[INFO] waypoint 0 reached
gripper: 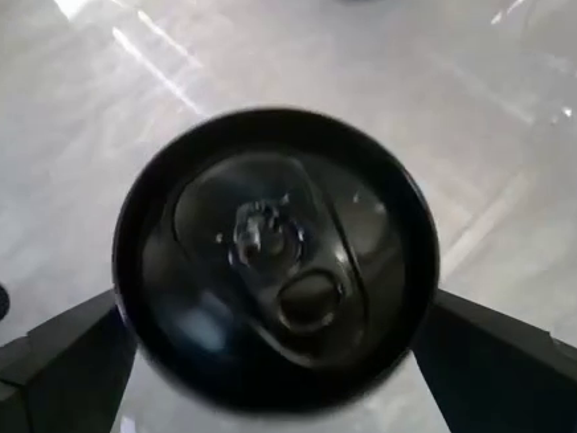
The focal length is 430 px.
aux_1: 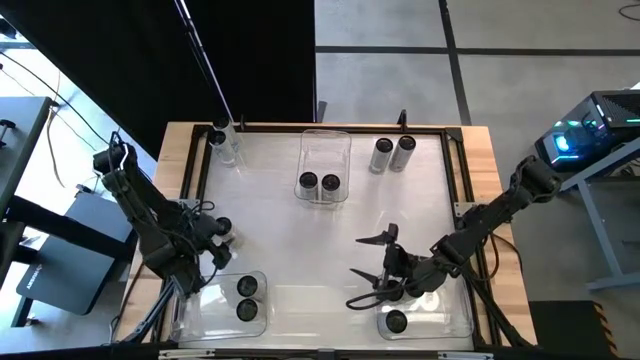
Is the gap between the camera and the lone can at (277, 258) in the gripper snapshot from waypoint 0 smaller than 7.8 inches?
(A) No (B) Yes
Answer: B
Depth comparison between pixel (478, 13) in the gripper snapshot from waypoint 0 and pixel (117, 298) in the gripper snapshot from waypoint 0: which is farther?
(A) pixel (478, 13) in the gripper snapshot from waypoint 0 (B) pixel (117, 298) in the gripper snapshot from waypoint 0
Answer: A
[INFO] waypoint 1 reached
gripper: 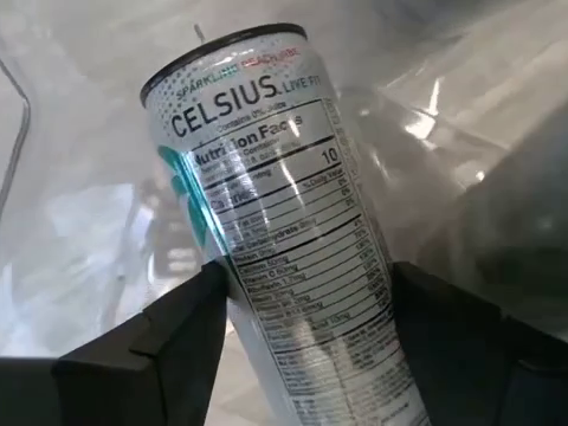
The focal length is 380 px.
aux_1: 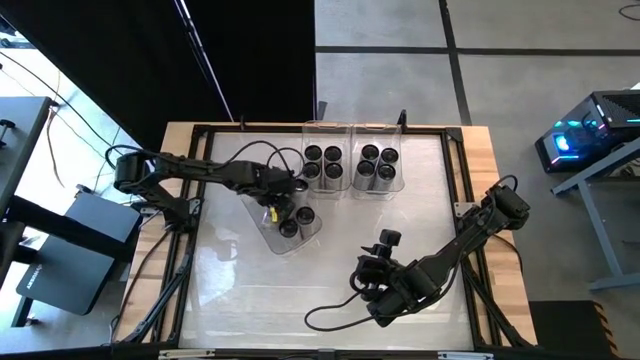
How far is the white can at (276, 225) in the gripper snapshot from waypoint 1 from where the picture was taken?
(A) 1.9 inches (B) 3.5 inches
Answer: B
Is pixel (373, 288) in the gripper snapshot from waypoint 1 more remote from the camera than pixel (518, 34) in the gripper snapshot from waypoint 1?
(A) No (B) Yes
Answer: A
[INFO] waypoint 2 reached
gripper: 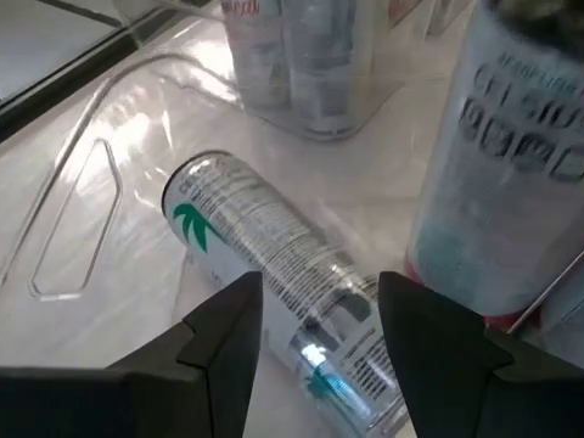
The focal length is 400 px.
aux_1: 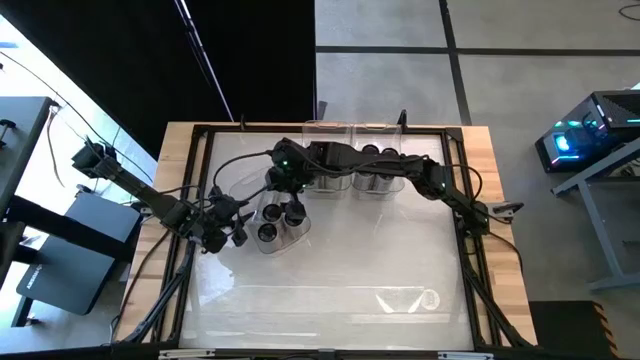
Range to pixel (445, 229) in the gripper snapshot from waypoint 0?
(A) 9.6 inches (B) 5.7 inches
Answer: A
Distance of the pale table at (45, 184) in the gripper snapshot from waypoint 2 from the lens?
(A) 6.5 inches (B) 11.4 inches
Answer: B
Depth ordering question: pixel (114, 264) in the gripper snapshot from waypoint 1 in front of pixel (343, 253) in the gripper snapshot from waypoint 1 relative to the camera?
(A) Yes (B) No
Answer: B
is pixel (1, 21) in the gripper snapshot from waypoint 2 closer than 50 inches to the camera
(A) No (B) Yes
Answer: A
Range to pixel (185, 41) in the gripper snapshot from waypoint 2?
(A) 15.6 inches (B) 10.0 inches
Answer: A
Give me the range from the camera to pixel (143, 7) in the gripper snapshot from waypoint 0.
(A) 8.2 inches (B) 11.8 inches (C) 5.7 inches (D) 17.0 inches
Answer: B
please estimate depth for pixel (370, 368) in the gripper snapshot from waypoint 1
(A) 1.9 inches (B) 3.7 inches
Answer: B
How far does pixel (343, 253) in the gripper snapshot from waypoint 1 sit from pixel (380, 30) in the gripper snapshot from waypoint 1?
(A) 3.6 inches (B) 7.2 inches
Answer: A
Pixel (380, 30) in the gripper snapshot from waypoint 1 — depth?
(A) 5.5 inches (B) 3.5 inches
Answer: A
